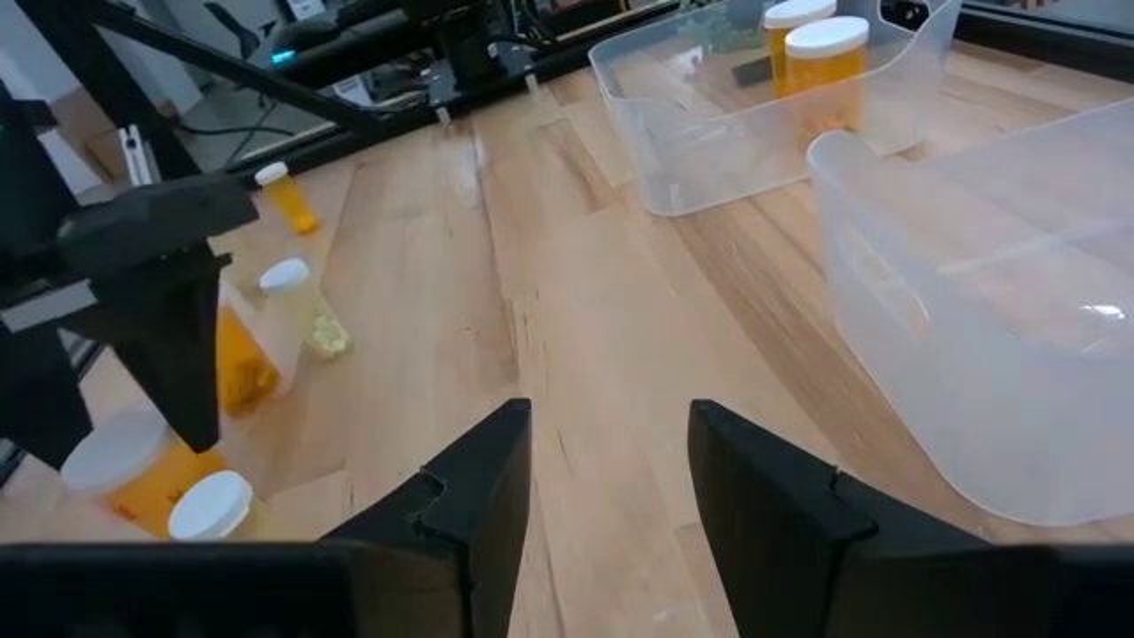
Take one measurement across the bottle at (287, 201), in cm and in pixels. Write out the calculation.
Actual span ~ 6.5 cm
Edges: (267, 167), (306, 232)
Span in the image = sqrt((306 - 267)**2 + (232 - 167)**2) = 76 px
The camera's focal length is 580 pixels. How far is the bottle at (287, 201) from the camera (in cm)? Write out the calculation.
Depth = focal length * actual span / span in the image = 580 * 6.5 / 76 = 49.6 cm
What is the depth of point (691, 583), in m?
0.19
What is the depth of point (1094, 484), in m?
0.16
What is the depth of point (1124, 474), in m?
0.16
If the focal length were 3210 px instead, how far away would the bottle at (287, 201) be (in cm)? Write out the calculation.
Depth = focal length * actual span / span in the image = 3210 * 6.5 / 76 = 274.5 cm
